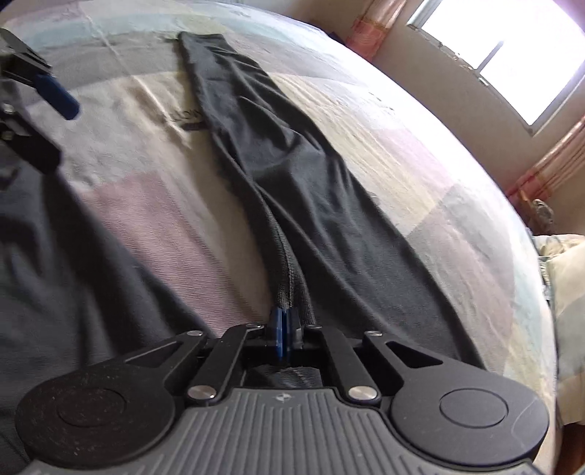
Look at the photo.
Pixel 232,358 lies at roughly 7.5cm from the camera.
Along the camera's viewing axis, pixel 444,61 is 153.5cm out.
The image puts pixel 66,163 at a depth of 15.9cm.
